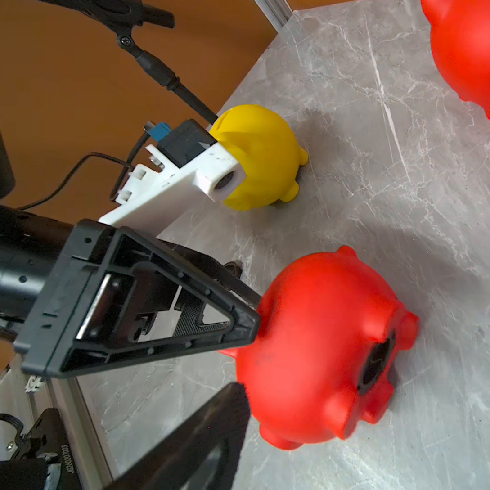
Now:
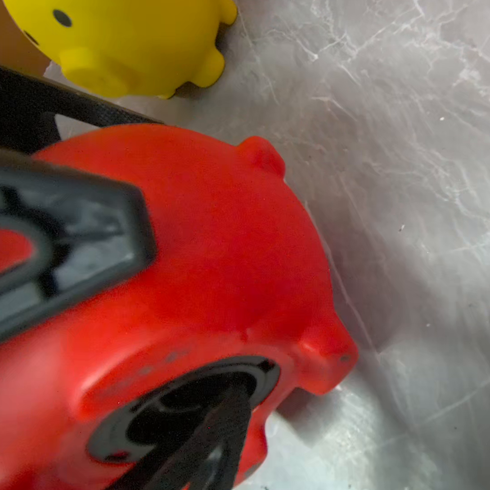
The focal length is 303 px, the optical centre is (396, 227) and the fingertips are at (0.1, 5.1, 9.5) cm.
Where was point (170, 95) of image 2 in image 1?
[266, 205]
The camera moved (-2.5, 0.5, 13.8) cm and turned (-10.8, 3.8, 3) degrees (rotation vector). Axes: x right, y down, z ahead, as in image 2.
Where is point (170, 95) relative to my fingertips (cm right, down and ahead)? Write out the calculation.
Same point in image 1: (266, 205)
Lens distortion: small
With the camera's turn undone = (266, 205) rotated by (10.8, -3.8, -3) degrees = (234, 152)
Disparity in x = 234 - 170 = 64 px
Pixels from centre = 234 - 396 = -162 px
Depth = (focal length · move right - pixels from centre · move ahead) / disparity = (303 · (-2.5) - (-162) · 13.8) / 64 = (-757.5 - (-2235.6)) / 64 = 1478.1 / 64 = 23.1 cm
Right of the camera ≈ -17.2 cm
Down from the camera ≈ -9.3 cm
From the fingertips = (right, down, depth) - fingertips = (-17.2, -9.3, 23.1) - (0.1, 5.1, 9.5) = (-17.3, -14.4, 13.6) cm
Between the fingers? no
